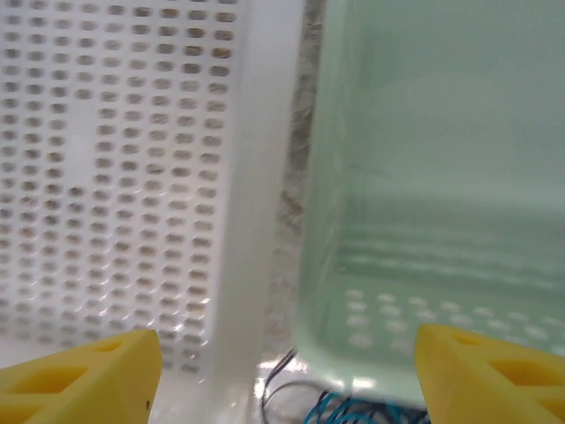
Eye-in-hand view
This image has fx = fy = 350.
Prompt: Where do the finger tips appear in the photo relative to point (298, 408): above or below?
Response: above

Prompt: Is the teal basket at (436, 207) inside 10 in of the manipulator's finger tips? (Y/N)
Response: Y

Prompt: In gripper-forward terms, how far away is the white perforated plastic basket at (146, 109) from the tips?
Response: 13.2 cm

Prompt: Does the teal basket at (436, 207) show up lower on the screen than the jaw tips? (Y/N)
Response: N

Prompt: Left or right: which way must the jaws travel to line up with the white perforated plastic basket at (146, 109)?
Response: left

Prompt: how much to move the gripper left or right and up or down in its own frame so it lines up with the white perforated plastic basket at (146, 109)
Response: 7.9 cm to the left; 4.1 cm up

